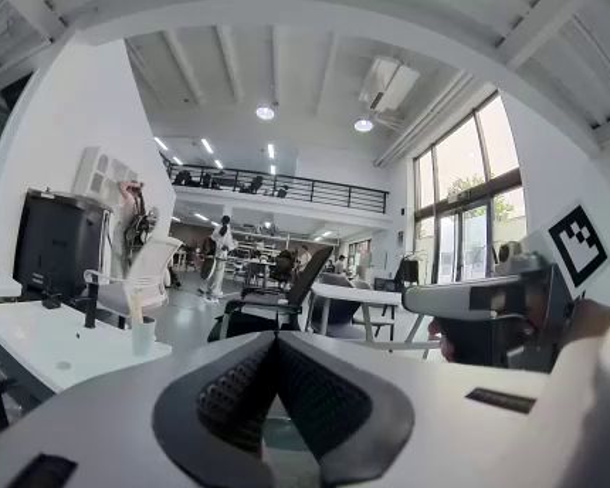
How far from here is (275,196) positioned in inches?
267.72

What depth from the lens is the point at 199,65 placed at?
481.5 centimetres

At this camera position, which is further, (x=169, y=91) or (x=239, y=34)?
(x=169, y=91)

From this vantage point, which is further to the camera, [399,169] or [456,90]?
[399,169]

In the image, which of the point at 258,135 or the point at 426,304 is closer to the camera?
the point at 426,304

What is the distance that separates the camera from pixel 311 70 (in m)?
5.016

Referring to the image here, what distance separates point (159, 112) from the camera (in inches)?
232.76

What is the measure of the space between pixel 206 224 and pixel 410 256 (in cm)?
693.3

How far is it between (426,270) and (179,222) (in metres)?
8.410

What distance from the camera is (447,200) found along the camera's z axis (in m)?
4.674

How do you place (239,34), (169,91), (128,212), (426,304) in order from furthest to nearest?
(169,91) → (239,34) → (128,212) → (426,304)

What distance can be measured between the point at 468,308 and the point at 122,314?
1.522m

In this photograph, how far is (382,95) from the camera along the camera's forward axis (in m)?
4.152

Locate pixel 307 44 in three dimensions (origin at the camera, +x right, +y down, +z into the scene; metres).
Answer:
(0.211, -5.121, 4.250)

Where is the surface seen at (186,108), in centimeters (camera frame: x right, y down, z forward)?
(-422.4, -494.7, 618.1)

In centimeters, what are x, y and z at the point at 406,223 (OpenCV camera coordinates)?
(291.8, -55.8, 594.0)

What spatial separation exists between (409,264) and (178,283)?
5400 millimetres

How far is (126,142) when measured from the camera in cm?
252.2

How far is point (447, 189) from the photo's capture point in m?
4.803

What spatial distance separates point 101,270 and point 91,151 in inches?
74.15

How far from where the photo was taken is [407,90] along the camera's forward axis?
4289mm

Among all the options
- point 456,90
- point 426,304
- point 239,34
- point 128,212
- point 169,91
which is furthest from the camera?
point 169,91

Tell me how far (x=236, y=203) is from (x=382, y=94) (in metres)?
5.113
